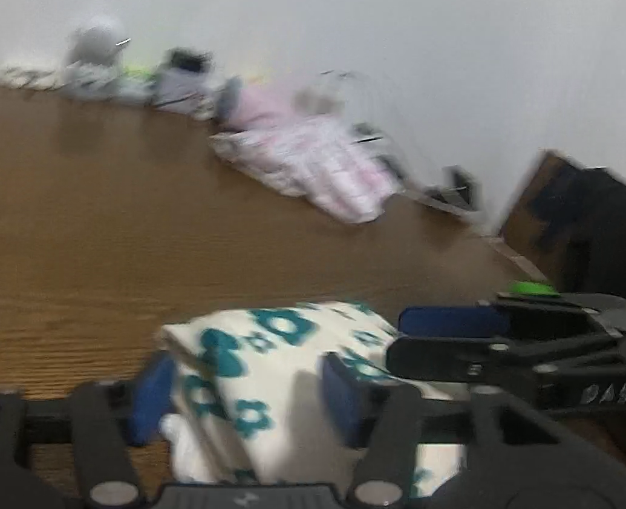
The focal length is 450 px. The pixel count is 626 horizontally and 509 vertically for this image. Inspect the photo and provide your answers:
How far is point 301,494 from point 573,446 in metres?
0.051

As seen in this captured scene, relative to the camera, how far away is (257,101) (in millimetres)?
637

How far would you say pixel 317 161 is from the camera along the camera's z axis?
515 millimetres

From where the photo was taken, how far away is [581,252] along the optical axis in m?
0.840

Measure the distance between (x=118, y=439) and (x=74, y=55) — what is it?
68.7cm

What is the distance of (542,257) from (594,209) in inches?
6.74

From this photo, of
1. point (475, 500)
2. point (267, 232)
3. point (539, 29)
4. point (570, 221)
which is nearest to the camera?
point (475, 500)

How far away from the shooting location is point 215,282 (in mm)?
310

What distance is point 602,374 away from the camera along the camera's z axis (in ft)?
0.472

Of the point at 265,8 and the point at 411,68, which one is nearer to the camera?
the point at 265,8

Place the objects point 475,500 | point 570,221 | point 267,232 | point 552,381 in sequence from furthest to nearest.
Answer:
point 570,221 → point 267,232 → point 552,381 → point 475,500

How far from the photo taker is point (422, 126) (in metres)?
1.032

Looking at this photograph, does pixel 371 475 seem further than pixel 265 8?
No

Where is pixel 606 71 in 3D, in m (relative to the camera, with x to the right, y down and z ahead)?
(0.913, -0.543, 1.074)

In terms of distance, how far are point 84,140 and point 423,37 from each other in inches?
30.10

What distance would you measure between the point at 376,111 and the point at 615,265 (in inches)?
23.82

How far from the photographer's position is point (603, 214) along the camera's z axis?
83.4cm

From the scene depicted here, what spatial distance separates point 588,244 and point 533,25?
63.4cm

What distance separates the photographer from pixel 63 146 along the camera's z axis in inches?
16.04

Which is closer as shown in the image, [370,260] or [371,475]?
[371,475]

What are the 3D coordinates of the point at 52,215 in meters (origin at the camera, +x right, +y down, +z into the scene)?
(-0.196, -0.030, 0.300)

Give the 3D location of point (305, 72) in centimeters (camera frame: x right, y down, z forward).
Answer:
(-0.7, -34.8, 81.9)

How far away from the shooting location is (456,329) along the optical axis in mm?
235
